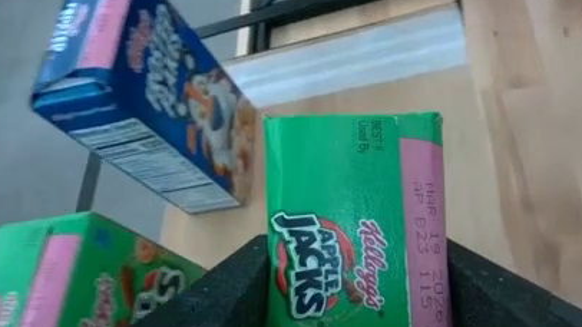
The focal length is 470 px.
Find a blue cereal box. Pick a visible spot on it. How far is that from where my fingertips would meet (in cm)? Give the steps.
Where the fingertips would meet: at (352, 254), depth ≈ 11.0 cm
Blue cereal box: at (138, 92), depth ≈ 19.4 cm
Forward = object depth - fingertip depth = 19.4 - 11.0 = 8.4 cm
Right of the fingertips ≈ -8.2 cm
Down from the fingertips ≈ -5.3 cm
Distance = √(forward² + right² + down²) = √(8.4² + (-8.2)² + (-5.3)²) = 12.9 cm
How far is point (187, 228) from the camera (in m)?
0.283
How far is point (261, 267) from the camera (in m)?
0.088
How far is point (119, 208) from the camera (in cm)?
166.7
